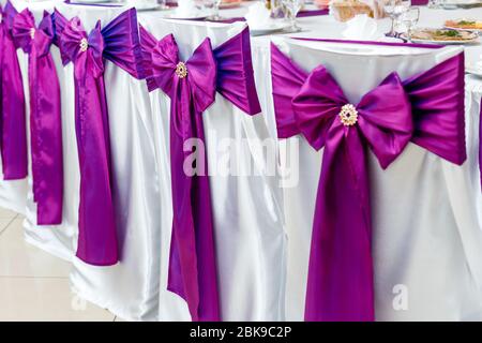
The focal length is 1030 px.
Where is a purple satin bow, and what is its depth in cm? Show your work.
Pixel: (185, 127)
Endpoints: (192, 317), (207, 39)
Span in the image = √((207 - 192)² + (317 - 39)²) = 278 px
Real span ≈ 80.4 cm
Distance from the camera = focal length × real span / span in the image = 1030 × 80.4 / 278 = 297.9 cm
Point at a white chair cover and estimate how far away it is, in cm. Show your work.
Pixel: (229, 194)
Endpoints: (191, 23), (251, 318)
Span in the image = √((251 - 191)² + (318 - 23)²) = 301 px
Real span ≈ 85.5 cm
Distance from the camera = focal length × real span / span in the image = 1030 × 85.5 / 301 = 292.6 cm
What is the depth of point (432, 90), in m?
2.383
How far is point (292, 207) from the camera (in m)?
2.695
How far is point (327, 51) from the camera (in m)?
2.500
